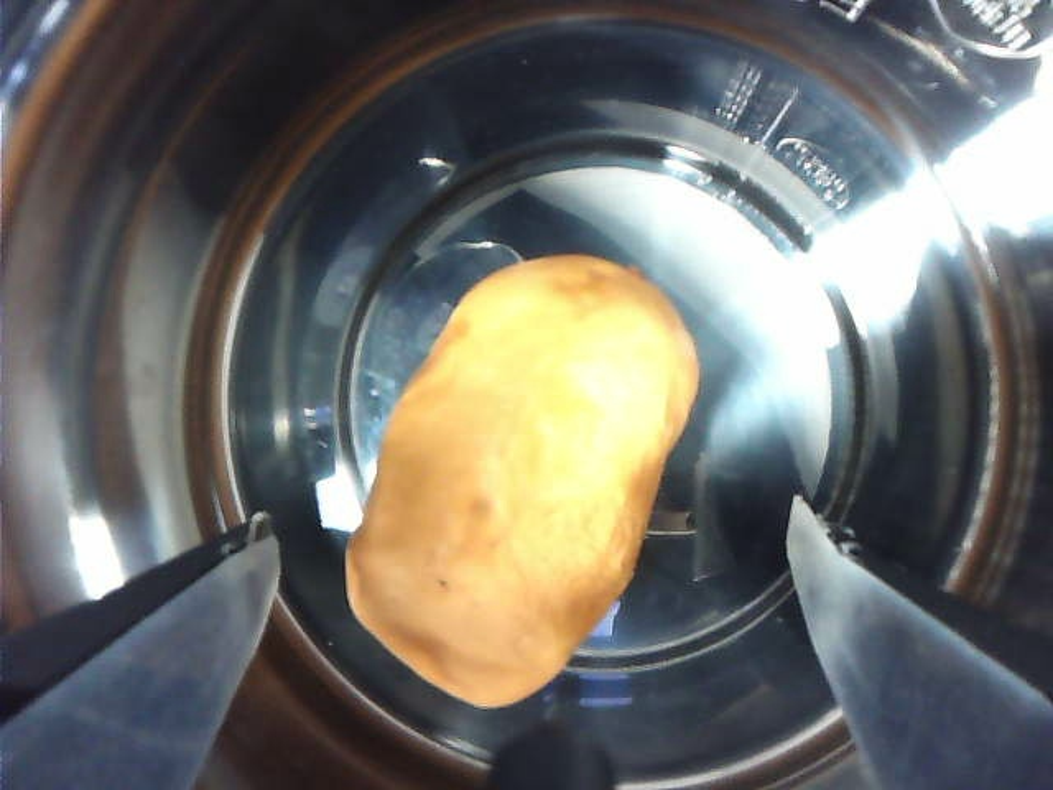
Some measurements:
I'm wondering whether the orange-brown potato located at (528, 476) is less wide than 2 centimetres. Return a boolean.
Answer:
false
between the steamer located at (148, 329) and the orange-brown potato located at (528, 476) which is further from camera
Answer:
steamer
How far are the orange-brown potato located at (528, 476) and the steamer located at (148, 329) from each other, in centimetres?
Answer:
9.6
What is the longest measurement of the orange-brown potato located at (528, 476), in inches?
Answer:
3.3
